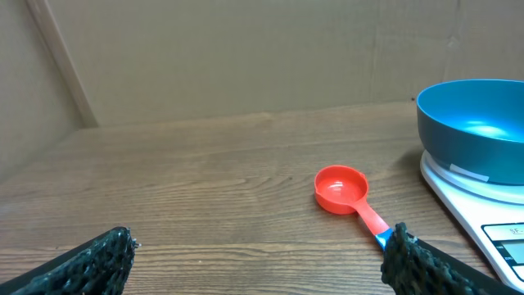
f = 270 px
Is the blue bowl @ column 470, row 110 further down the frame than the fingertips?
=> No.
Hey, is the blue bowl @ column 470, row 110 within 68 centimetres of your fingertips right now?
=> Yes
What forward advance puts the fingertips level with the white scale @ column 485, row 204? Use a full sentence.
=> For the fingertips to be even with the white scale @ column 485, row 204, the arm must advance 15.0 centimetres.
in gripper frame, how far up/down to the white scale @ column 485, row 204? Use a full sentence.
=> The up/down move of the end effector in its own frame that lines it up with the white scale @ column 485, row 204 is 10.1 centimetres down.
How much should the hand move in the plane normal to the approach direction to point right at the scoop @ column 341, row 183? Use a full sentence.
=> The alignment correction needed for the scoop @ column 341, row 183 in the gripper frame is 10.2 centimetres right and 12.1 centimetres down.
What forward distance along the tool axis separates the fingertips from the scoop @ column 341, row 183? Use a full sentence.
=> Counting only the direction the gripper points, the scoop @ column 341, row 183 is ahead of the jaw tips by 22.0 centimetres.
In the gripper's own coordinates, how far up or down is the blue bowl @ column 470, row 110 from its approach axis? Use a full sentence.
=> The up/down offset of the blue bowl @ column 470, row 110 from the tool axis, in the end effector's frame, is 3.9 centimetres down.
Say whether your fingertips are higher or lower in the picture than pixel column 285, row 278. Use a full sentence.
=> In the picture, the fingertips appear higher than pixel column 285, row 278.
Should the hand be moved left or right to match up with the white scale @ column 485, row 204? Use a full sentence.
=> The side of the gripper that the white scale @ column 485, row 204 is on is the right.
